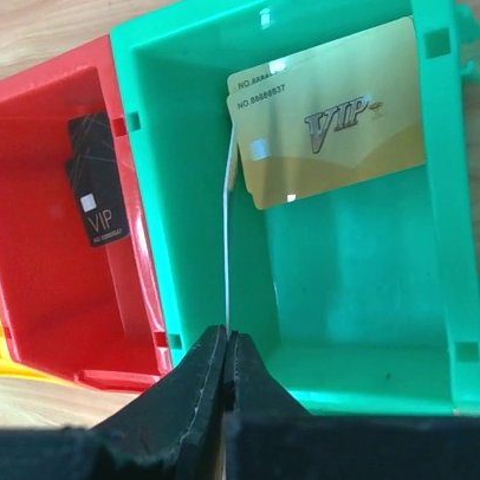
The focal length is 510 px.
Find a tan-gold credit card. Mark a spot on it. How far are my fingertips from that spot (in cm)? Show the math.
Where the fingertips would meet: at (227, 342), depth ≈ 14.9 cm
Tan-gold credit card: at (324, 115), depth ≈ 21.1 cm
Ahead = object depth − fingertip depth = 21.1 − 14.9 = 6.2 cm
Right of the fingertips ≈ 3.8 cm
Down from the fingertips ≈ -8.7 cm
Total distance = √(ahead² + right² + down²) = √(6.2² + 3.8² + (-8.7)²) = 11.3 cm
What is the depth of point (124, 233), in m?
0.290
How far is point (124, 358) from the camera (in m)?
0.306
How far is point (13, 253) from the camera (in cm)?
27.7
